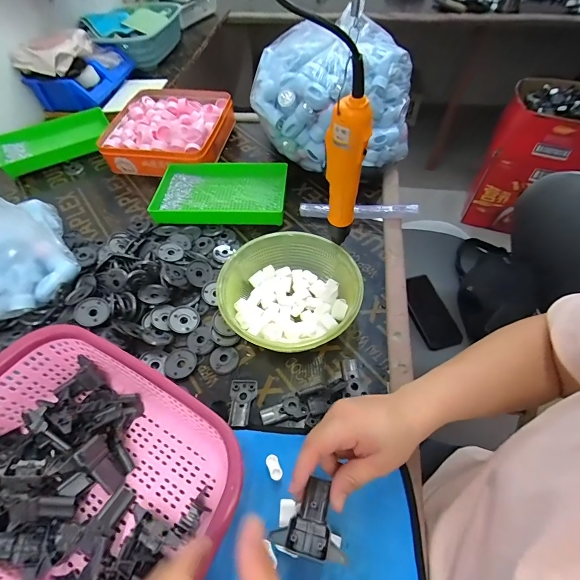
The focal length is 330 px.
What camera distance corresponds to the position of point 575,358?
286mm

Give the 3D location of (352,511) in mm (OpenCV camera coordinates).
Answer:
(65, 230, 342)

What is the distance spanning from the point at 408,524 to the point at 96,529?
302 mm

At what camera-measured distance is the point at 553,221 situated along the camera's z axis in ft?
2.199

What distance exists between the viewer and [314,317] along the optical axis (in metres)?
0.458

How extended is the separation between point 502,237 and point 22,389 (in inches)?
66.88

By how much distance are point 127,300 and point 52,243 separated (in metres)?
0.159

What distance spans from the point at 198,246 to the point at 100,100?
2.113ft

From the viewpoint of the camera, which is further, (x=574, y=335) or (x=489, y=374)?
(x=489, y=374)

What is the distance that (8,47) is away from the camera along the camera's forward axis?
0.779 m

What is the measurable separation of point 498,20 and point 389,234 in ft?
4.064

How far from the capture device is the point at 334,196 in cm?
40.0

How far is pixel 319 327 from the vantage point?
44.3 centimetres

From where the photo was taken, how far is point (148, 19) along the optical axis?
103.7 cm

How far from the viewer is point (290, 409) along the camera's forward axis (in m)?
0.401

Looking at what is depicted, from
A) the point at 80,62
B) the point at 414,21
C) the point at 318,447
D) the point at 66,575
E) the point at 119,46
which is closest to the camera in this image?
the point at 318,447

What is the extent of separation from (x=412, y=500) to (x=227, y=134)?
2.580 ft

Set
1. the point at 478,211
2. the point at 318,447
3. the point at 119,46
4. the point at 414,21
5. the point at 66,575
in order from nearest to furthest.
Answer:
the point at 318,447 < the point at 66,575 < the point at 119,46 < the point at 414,21 < the point at 478,211

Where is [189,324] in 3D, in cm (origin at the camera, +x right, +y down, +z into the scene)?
(-14.4, 4.9, 47.5)

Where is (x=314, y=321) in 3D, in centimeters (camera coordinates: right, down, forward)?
(3.4, 4.4, 45.2)

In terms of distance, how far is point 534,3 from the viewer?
114.1 centimetres

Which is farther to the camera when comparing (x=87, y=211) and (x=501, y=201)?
(x=501, y=201)
